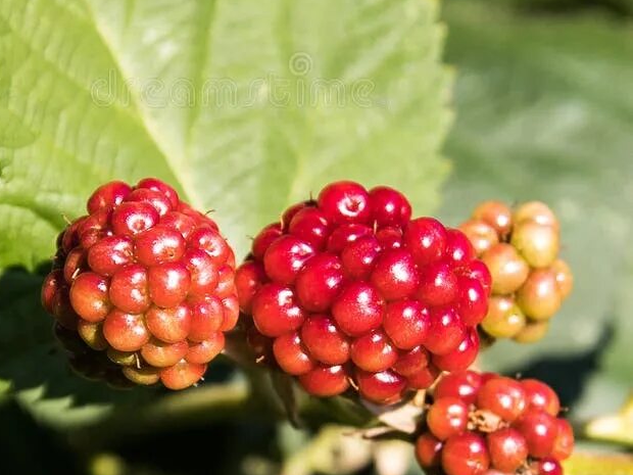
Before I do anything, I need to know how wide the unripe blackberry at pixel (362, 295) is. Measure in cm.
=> About 1.9 cm
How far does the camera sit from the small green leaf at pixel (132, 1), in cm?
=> About 17.1 cm
